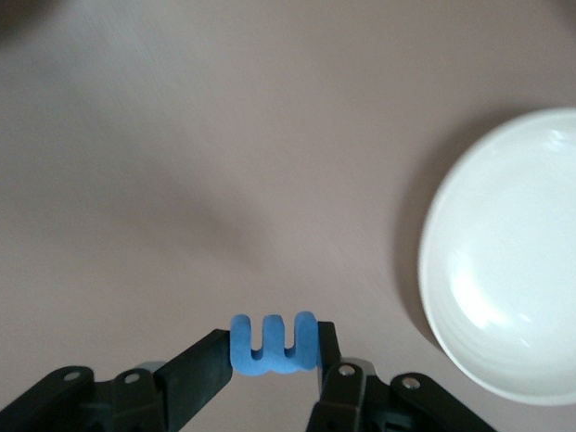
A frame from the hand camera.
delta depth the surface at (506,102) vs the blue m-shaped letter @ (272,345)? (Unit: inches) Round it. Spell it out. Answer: four inches
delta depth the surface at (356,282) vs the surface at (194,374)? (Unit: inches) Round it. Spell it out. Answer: five inches
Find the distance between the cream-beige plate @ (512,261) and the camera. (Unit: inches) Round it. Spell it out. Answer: ten inches
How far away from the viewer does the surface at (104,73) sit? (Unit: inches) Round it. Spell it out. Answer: nine inches
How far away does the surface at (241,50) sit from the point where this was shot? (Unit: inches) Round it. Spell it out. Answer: nine inches
